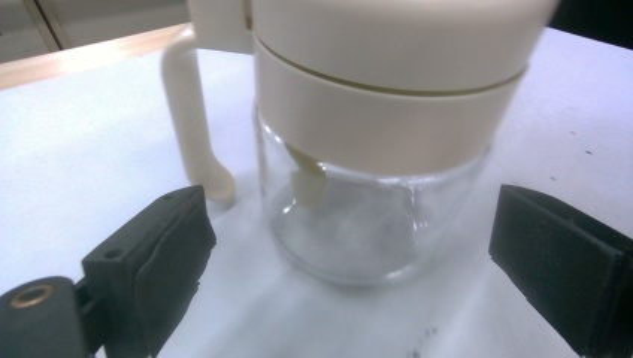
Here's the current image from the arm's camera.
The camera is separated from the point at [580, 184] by 0.19 meters.
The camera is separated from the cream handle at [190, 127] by 0.13 meters.
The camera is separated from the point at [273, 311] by 0.13 meters.
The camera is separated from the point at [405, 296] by 0.14 meters.
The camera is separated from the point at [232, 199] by 0.17 meters.
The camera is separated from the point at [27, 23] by 1.03 meters.
